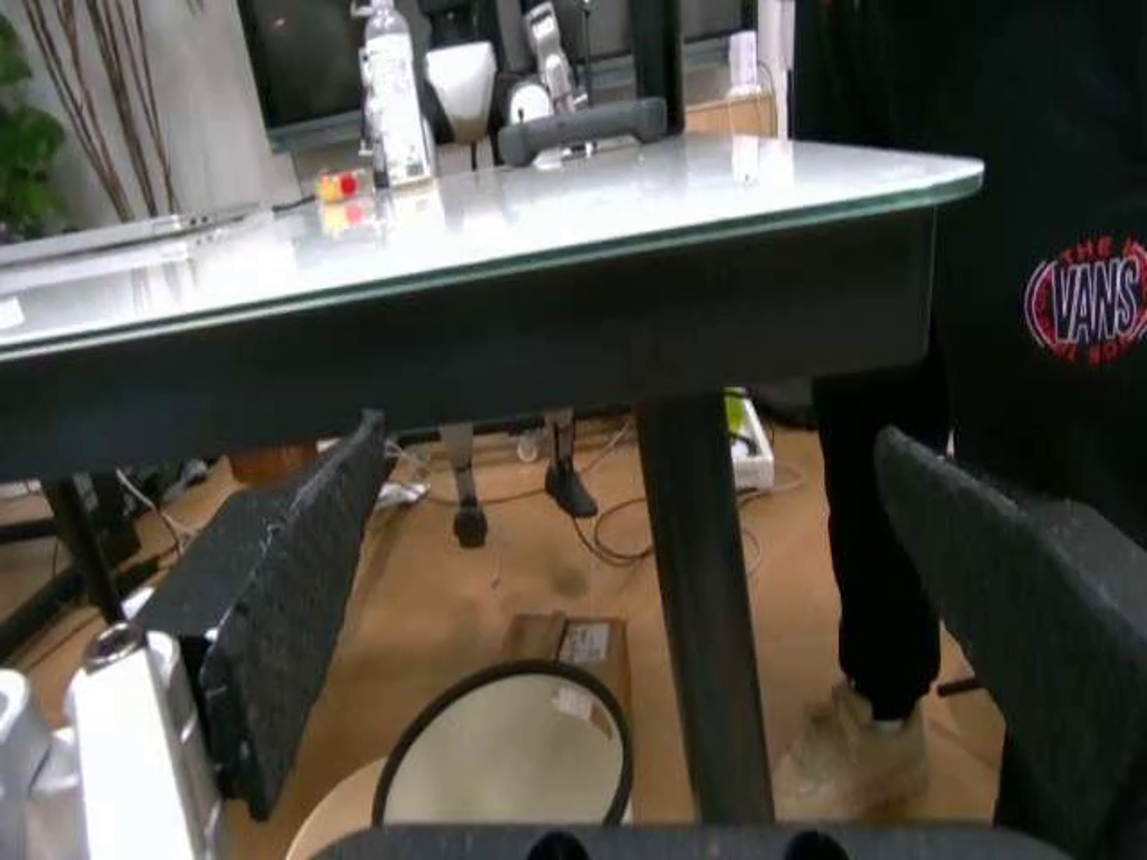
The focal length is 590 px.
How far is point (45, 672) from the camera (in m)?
1.47
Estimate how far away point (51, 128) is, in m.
2.40
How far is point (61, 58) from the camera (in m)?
2.31
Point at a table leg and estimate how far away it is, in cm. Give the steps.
Location: (687, 464)
Edges: (666, 617), (748, 607)
Span in the image = sqrt((748 - 666)^2 + (617 - 607)^2) = 83 px
Physical span: about 3.9 cm
Depth = focal length * physical span / span in the image = 590 * 3.9 / 83 = 27.7 cm
